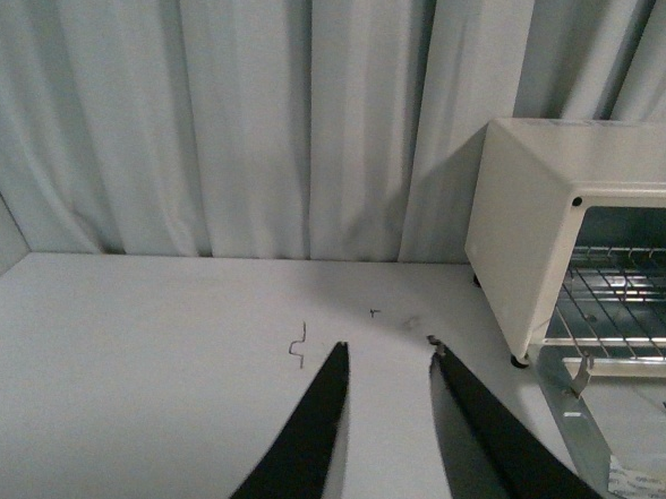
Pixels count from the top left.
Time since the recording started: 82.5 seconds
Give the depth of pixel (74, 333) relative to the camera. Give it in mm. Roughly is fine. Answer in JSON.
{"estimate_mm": 480}
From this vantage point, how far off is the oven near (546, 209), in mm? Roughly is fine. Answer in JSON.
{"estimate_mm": 356}
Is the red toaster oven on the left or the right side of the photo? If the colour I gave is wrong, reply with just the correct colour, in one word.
White
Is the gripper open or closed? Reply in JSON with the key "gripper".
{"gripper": "open"}
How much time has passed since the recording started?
82.5 seconds
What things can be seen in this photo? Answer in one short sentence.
A white toaster oven with its door down, a white table, a pale curtain and two dark gripper fingers are in view.
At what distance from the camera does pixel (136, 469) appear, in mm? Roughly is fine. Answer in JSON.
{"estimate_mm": 353}
